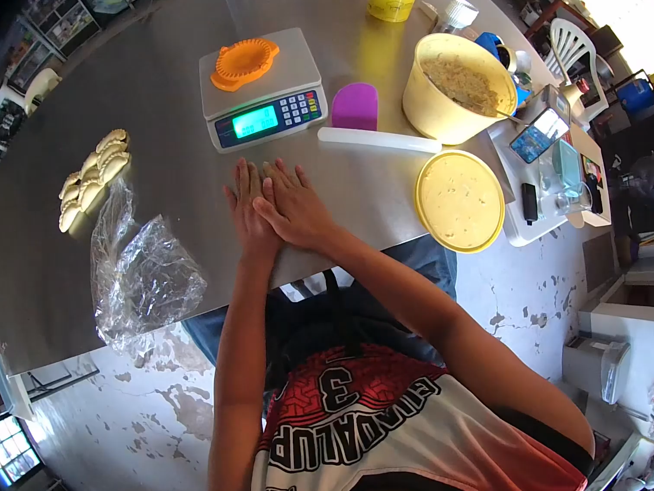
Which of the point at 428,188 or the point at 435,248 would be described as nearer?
the point at 428,188

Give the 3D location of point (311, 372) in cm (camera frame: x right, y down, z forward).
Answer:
(-2.9, 21.4, 41.4)

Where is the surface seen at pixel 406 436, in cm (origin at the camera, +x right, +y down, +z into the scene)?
(7.5, 18.7, 20.2)

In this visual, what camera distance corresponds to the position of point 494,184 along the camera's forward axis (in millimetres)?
451

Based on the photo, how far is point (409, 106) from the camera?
0.42m

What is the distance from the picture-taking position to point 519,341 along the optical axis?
1259 mm

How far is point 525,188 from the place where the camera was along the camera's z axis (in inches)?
19.97

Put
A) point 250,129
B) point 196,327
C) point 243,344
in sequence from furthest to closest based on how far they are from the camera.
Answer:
point 196,327, point 250,129, point 243,344

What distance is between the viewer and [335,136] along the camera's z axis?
44.2cm

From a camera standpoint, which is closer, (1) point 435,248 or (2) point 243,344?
(2) point 243,344

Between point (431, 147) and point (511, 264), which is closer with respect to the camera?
point (431, 147)

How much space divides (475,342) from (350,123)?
1.373 feet

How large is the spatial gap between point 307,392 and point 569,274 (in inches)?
80.75

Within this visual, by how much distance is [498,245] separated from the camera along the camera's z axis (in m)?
1.30

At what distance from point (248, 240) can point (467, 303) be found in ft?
4.37

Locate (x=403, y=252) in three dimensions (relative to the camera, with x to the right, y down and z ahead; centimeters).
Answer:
(15.3, 1.3, 51.3)

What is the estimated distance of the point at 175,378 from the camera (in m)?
1.20

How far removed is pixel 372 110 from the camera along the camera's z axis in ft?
1.48

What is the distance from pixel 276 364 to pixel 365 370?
0.552 ft

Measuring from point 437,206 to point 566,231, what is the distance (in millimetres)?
1784

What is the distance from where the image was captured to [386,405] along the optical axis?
30.8cm

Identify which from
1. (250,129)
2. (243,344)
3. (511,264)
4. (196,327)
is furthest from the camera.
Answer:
(511,264)

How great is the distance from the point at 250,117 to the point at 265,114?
0.03 m
